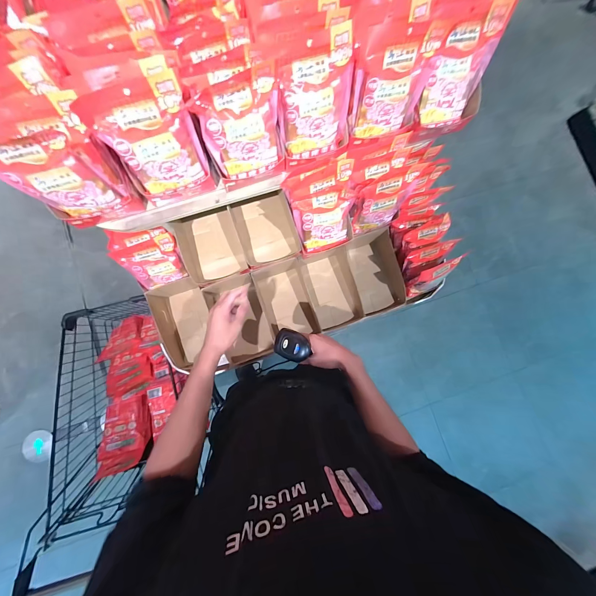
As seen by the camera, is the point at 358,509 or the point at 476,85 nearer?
the point at 358,509

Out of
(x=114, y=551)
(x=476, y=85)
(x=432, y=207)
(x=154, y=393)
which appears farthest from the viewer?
(x=154, y=393)

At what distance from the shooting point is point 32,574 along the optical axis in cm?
65.9

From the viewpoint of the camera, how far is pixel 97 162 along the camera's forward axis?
1.588ft

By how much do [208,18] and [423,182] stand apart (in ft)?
2.138

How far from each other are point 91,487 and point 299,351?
86.5cm

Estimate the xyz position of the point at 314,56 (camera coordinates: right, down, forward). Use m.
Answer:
(0.029, -0.426, 0.453)

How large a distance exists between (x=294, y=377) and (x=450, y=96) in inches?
28.39

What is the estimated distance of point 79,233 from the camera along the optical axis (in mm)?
1507

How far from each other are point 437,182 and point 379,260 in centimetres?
154.4

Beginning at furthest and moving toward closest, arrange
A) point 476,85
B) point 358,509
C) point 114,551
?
point 476,85, point 114,551, point 358,509

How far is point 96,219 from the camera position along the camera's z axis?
564mm

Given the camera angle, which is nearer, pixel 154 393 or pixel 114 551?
pixel 114 551

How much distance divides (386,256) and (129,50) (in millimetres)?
782

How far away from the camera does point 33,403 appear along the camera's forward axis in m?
1.416

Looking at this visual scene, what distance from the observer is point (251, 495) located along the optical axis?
286 millimetres

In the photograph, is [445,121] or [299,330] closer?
[445,121]

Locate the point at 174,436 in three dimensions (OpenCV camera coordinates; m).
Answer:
(-0.218, 0.244, 0.453)

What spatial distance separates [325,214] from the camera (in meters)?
0.650

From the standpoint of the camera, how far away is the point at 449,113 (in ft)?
1.959

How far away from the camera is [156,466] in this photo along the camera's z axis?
16.82 inches

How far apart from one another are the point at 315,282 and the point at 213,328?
455mm

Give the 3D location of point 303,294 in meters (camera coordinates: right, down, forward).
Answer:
(0.020, -0.013, 0.895)
